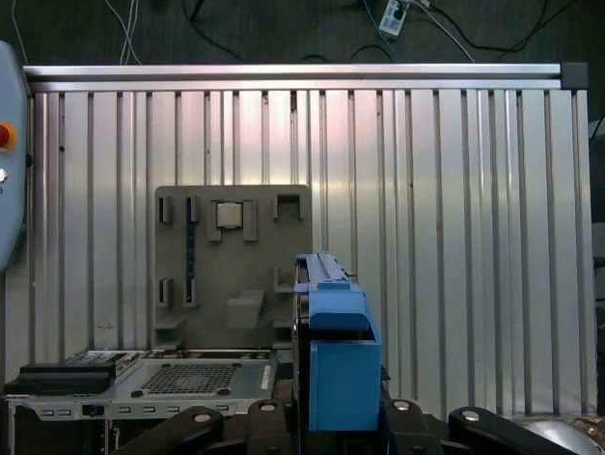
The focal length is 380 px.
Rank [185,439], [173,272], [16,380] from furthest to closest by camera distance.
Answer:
[173,272] > [16,380] > [185,439]

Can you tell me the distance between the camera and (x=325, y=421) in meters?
0.109

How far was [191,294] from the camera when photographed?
49.9 cm

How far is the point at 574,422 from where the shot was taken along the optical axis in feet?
1.670

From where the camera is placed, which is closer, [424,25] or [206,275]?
[206,275]

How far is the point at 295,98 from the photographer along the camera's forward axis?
1.759ft

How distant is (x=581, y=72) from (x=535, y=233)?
0.781ft

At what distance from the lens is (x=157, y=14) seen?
1.401m

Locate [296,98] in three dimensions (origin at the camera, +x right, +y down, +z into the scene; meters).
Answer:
(-0.008, -0.180, 0.536)

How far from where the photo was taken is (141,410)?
0.339 m

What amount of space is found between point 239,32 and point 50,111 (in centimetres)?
103.7

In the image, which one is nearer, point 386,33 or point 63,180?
point 63,180

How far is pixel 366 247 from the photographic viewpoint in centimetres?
52.7

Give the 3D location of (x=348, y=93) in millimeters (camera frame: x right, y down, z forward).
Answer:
(65, -188, 539)

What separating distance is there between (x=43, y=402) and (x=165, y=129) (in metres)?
0.350

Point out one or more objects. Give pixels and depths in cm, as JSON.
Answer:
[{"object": "disk", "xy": [334, 355], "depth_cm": 10.9}, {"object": "grey fixture plate", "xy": [233, 288], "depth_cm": 51.2}]

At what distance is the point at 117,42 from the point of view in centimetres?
140.2

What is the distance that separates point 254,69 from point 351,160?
0.609 feet
